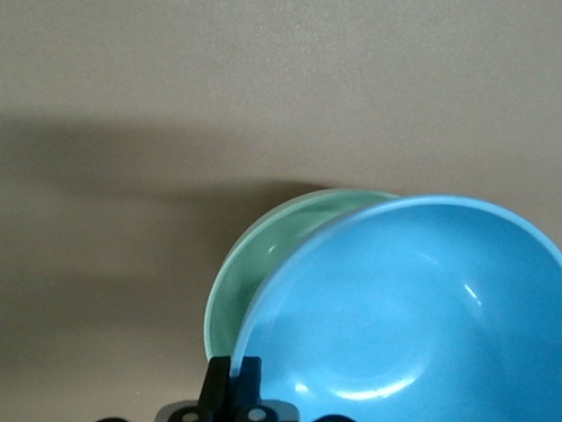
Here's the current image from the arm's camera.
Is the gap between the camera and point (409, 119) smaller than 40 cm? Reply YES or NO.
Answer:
YES
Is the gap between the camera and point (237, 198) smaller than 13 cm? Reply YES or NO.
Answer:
NO
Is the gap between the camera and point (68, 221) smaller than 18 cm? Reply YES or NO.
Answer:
NO
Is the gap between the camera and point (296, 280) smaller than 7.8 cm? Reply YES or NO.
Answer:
NO
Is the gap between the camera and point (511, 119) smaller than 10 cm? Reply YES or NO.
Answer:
NO
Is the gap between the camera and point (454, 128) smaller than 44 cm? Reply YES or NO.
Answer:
YES
